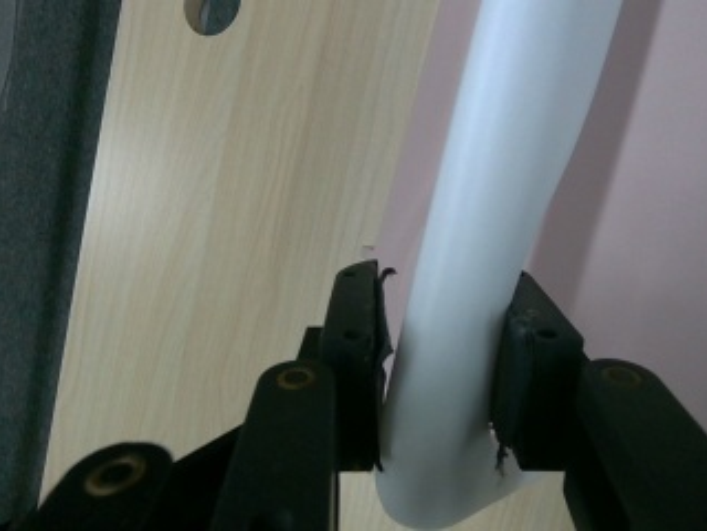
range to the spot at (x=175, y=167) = 374 millimetres
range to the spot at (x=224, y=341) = 364 millimetres
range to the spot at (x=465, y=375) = 86 millimetres
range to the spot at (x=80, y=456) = 413 millimetres
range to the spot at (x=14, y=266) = 1282 millimetres
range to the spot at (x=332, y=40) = 330 millimetres
